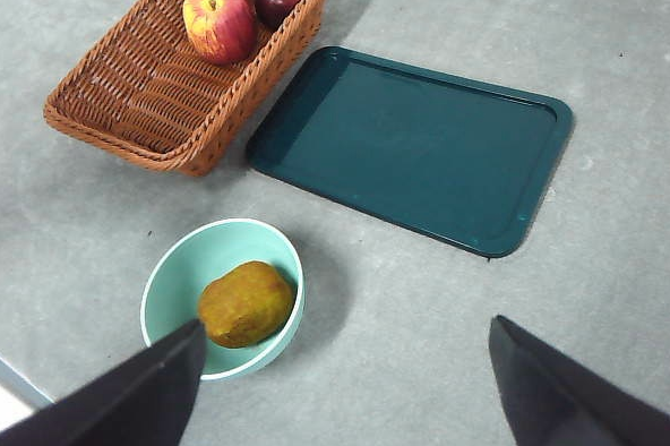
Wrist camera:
- What depth would a depth sensor at the camera report for the dark teal plate at (417, 144)?
- The camera is 457mm from the dark teal plate at (417, 144).
- L/R offset to the brown-tan fruit at (246, 302) from the tips?
- Just about 73mm left.
- Which of the teal-green bowl at (166, 281) and the red-yellow apple at (220, 24) is closer to the fingertips of the robot arm?
- The teal-green bowl is nearest.
- For the next grasp on the dark teal plate at (417, 144), shift left or shift right?
- Right.
